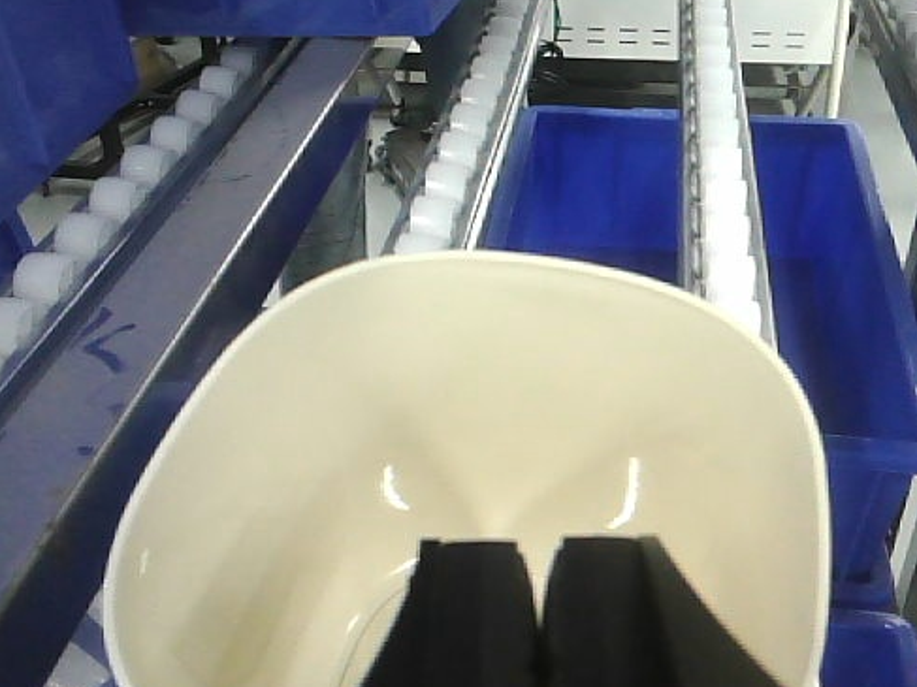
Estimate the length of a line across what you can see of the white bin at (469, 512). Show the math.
True span ~ 15.2 cm
Edge pixels: (103, 589), (820, 439)
Apparent span = sqrt((820 - 103)**2 + (589 - 439)**2) = 733 px
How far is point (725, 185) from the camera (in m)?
0.501
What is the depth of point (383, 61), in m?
0.605
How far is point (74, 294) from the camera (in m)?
0.404
